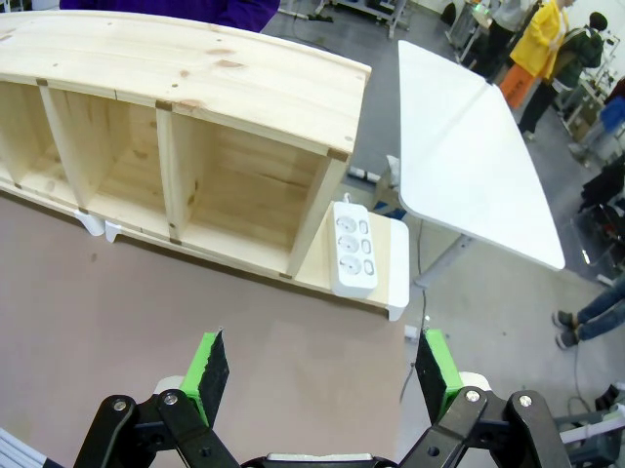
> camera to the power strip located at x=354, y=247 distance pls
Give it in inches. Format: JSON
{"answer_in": 24}
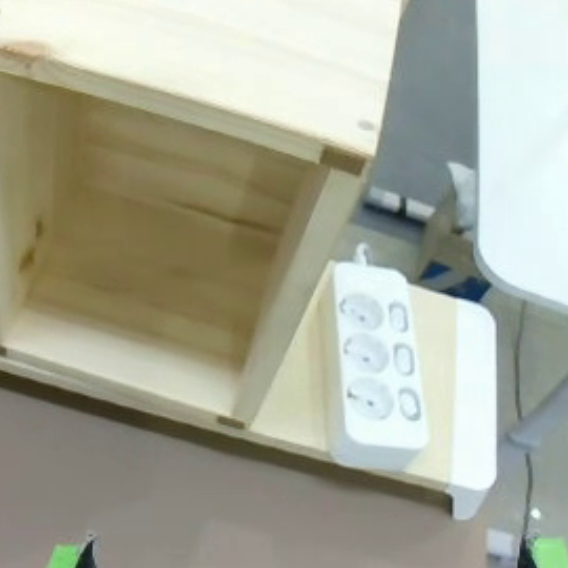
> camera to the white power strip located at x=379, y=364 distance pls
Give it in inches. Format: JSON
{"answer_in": 23}
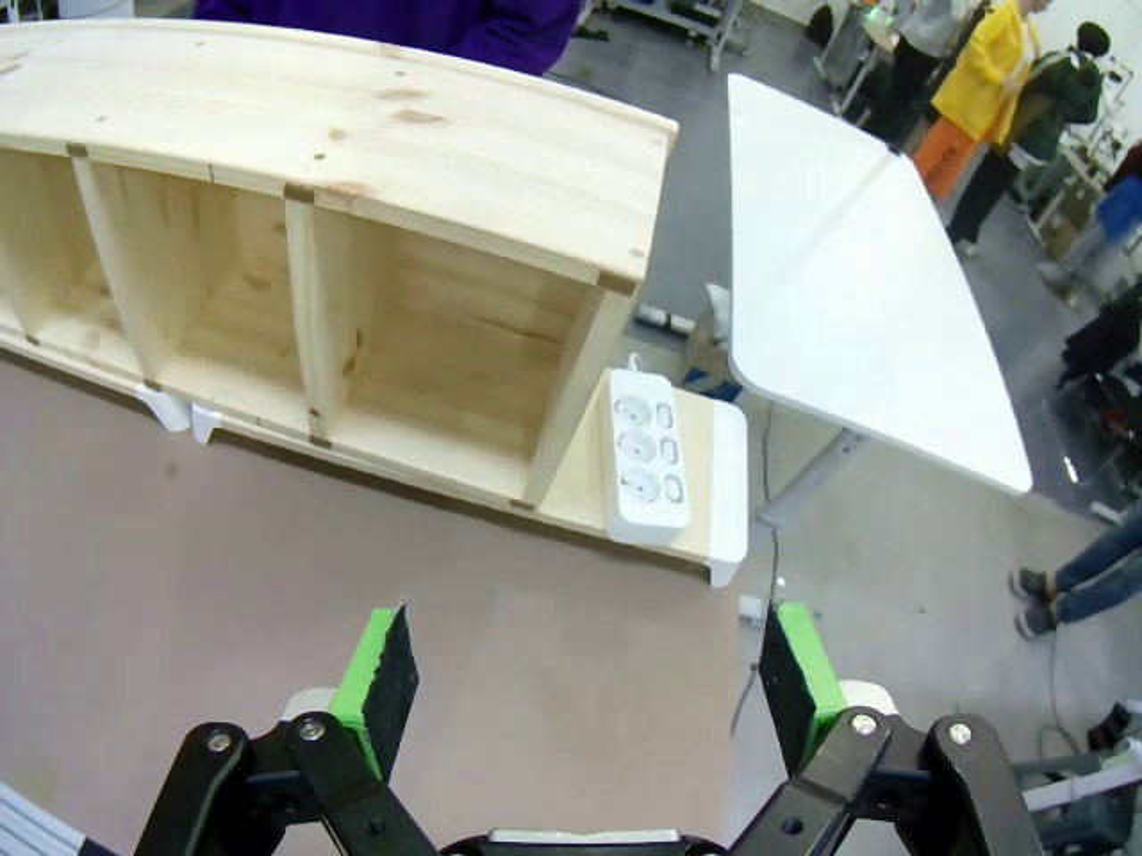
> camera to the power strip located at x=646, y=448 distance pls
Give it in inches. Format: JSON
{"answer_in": 24}
